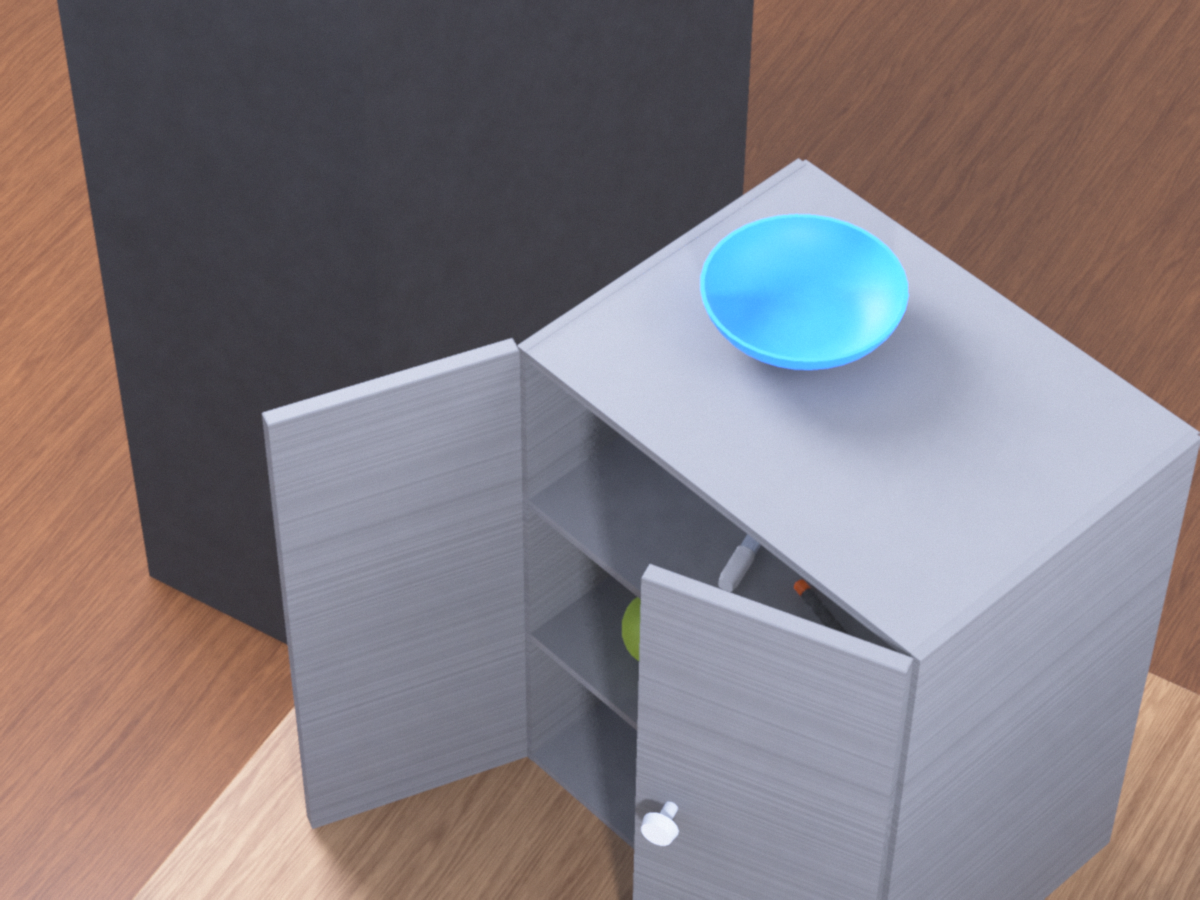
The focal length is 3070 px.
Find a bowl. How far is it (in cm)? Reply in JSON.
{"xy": [804, 291], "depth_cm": 227.2}
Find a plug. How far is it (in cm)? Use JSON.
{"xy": [738, 564], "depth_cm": 229.7}
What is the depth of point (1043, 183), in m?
4.349
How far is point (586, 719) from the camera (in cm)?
262.6
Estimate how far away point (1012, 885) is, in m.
2.440
